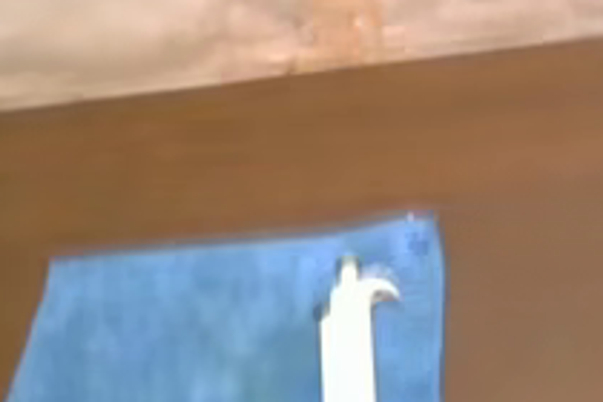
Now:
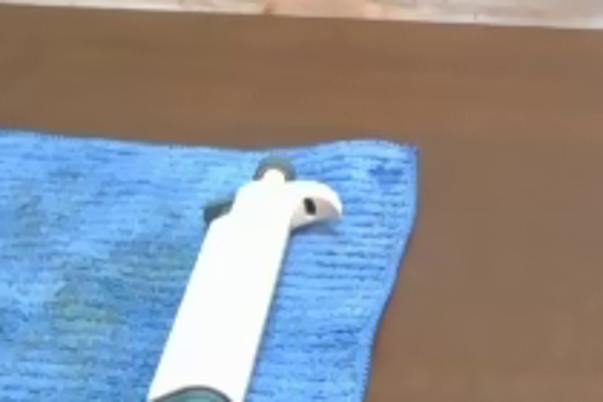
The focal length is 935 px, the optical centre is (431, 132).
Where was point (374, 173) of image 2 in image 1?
[411, 247]
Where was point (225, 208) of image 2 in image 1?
[325, 308]
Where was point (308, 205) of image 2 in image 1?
[377, 294]
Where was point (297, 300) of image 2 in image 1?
[387, 363]
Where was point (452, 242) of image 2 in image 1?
[472, 293]
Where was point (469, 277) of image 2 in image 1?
[488, 321]
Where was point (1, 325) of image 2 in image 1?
out of view
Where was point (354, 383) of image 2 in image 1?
out of view
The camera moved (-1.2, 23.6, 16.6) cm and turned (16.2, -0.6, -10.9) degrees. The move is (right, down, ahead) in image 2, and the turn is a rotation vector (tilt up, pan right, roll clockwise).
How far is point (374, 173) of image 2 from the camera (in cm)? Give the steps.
In image 1: (411, 247)
Lens distortion: small
Without the rotation = (411, 247) rotated by (-16.2, 0.6, 10.9) degrees = (370, 526)
Shift in y = 526 − 173 = 353 px
Pixels from centre = 526 − 132 = 394 px
Depth = (focal length × move down − pixels from centre × move ahead) ÷ shift = (935 × 23.6 − 394 × 16.6) ÷ 353 = (22066 − 6540.4) ÷ 353 = 15525.6 ÷ 353 = 44.0 cm
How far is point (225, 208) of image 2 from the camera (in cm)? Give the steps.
In image 1: (325, 308)
Lens distortion: small
Without the rotation = (325, 308) rotated by (-16.2, 0.6, 10.9) degrees = (264, 577)
Shift in y = 577 − 208 = 369 px
Pixels from centre = 577 − 132 = 445 px
Depth = (focal length × move down − pixels from centre × move ahead) ÷ shift = (935 × 23.6 − 445 × 16.6) ÷ 369 = (22066 − 7387) ÷ 369 = 14679 ÷ 369 = 39.8 cm
